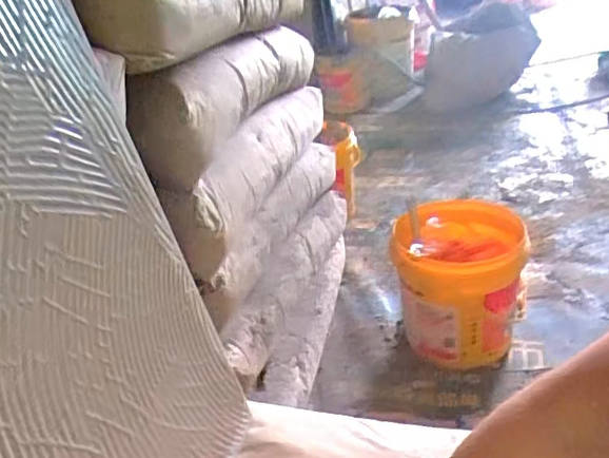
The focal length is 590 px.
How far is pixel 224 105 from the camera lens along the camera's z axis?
79.0 cm

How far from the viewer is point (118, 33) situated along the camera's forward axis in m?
0.612

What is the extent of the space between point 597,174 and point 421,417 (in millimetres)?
1115

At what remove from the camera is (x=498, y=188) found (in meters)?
1.729

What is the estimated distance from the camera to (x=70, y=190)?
451mm

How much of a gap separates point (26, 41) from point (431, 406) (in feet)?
2.783

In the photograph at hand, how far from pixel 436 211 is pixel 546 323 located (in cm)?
32.7

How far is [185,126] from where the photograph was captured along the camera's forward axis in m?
0.693

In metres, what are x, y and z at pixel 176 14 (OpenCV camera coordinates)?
(-0.137, -0.229, 0.627)

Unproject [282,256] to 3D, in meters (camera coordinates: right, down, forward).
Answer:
(-0.039, 0.050, 1.047)

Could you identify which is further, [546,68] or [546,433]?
[546,68]

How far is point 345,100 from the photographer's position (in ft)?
7.608

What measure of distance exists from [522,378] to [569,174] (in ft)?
2.949

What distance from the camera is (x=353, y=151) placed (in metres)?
1.519

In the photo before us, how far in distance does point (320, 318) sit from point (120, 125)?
2.405ft

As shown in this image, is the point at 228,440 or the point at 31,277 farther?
the point at 228,440

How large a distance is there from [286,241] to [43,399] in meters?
0.681

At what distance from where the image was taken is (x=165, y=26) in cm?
62.2

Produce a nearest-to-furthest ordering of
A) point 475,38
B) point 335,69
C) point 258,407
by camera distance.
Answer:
point 258,407, point 335,69, point 475,38

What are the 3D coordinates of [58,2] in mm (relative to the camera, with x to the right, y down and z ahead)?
(-190, -174, 452)

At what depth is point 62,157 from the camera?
44.9cm

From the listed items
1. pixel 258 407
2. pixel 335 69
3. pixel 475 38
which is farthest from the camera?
pixel 475 38

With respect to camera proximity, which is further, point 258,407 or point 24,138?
point 258,407
